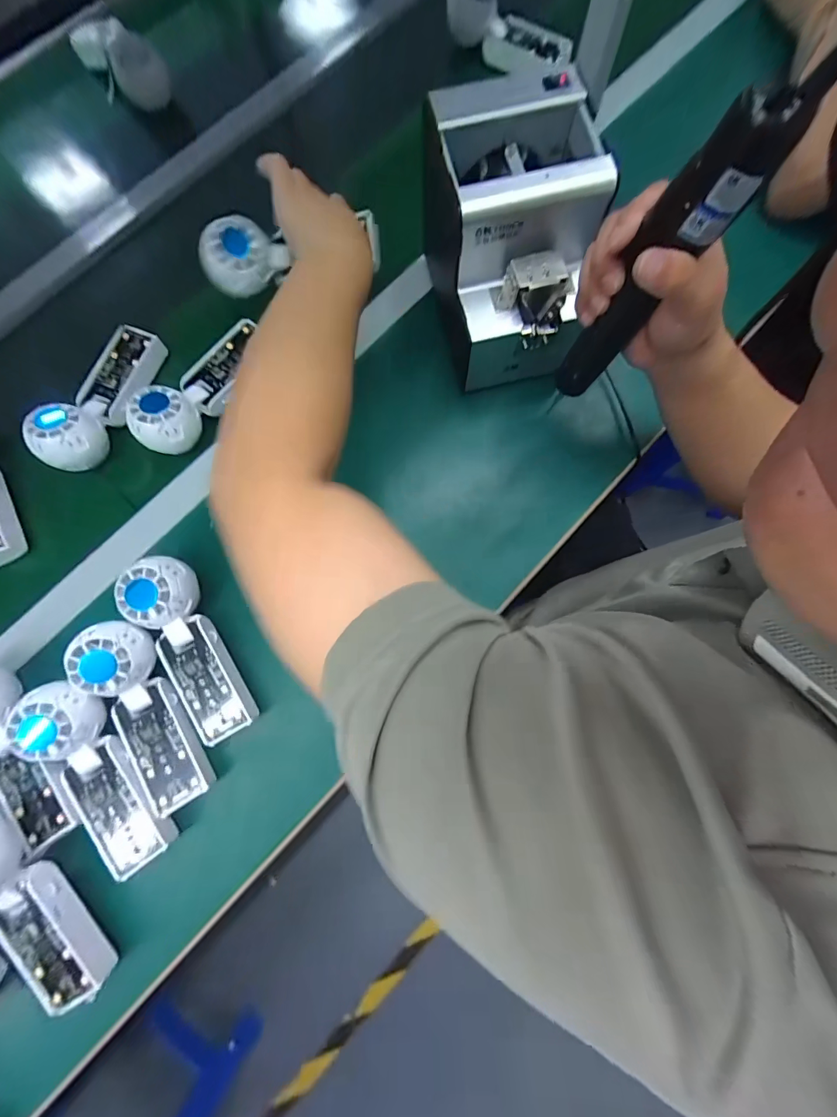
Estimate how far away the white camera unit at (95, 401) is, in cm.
41.0
